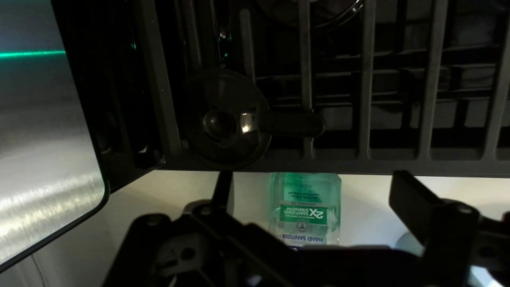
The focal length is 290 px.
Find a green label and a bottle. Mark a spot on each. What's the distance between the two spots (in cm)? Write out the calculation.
Green label: pixel (295, 213), depth ≈ 29.1 cm
Bottle: pixel (305, 192), depth ≈ 28.9 cm
Offset across the image ≈ 2.4 cm
Depth offset = 29.1 - 28.9 = 0.2 cm
Distance = √(offset across the image² + depth offset²) = √(2.4² + 0.2²) = 2.4 cm
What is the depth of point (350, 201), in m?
0.327
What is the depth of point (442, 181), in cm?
29.6
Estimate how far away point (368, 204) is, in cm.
32.3
